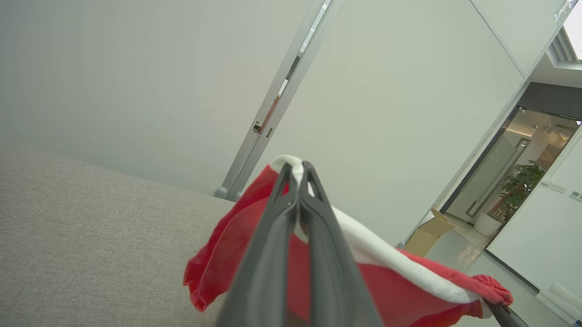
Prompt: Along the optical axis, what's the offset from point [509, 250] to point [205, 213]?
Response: approximately -237.2 cm

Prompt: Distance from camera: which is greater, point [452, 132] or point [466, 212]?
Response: point [466, 212]

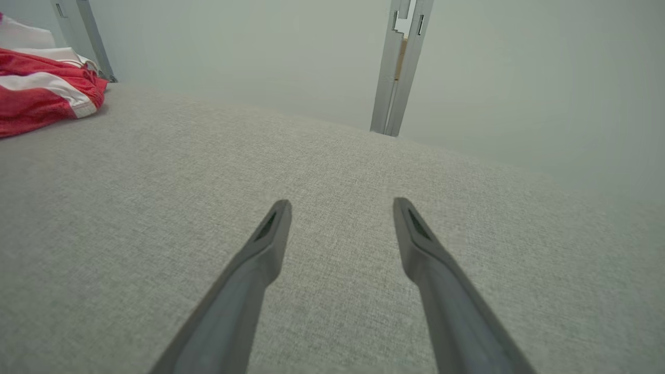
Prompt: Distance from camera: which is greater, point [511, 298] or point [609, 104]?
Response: point [609, 104]

